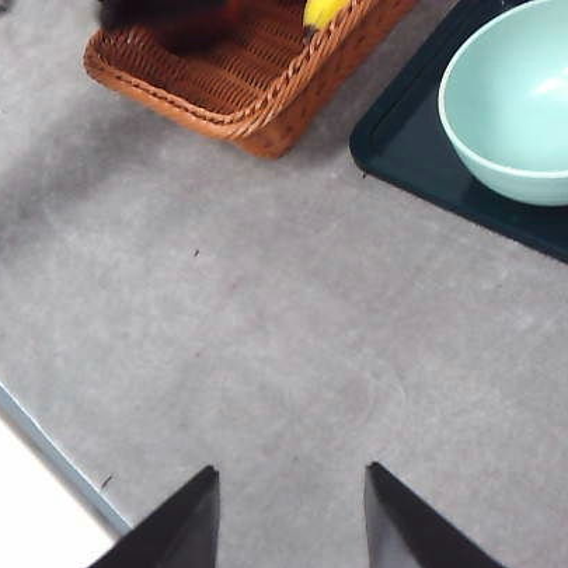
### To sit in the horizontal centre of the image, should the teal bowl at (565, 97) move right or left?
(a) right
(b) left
b

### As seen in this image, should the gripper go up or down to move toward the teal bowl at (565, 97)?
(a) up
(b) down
a

